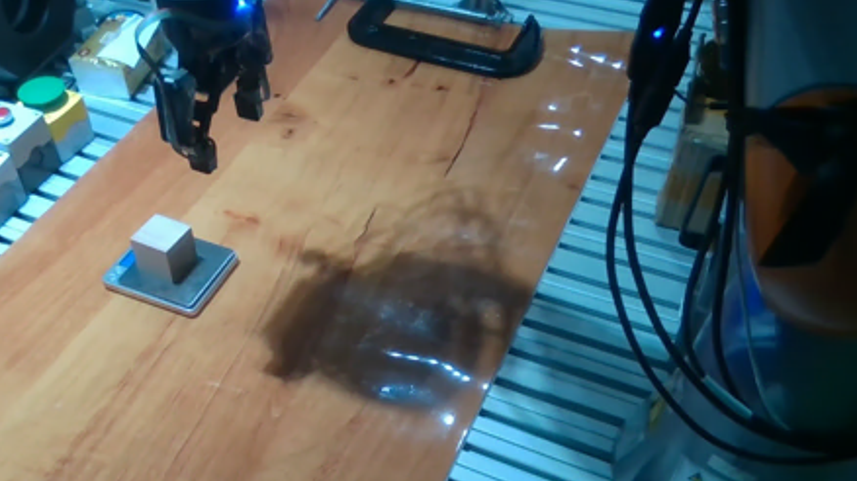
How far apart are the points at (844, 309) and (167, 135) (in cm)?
52.6
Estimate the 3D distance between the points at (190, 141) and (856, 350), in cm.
51.8
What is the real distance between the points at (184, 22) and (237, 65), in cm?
8.6
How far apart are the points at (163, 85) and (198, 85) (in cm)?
3.3
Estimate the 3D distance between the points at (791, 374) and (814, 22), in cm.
28.6
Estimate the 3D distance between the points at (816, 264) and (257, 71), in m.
0.515
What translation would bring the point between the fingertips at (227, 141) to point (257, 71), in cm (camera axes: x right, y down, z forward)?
2.9, -6.1, -1.7
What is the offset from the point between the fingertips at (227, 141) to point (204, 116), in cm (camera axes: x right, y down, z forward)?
-1.1, -0.6, -7.4
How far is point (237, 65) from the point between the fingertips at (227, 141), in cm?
7.7
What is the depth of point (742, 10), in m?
0.500
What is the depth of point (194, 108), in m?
0.773
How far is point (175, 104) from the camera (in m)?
0.739
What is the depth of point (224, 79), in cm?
76.5
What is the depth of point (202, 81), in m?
0.752
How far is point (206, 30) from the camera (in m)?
0.717
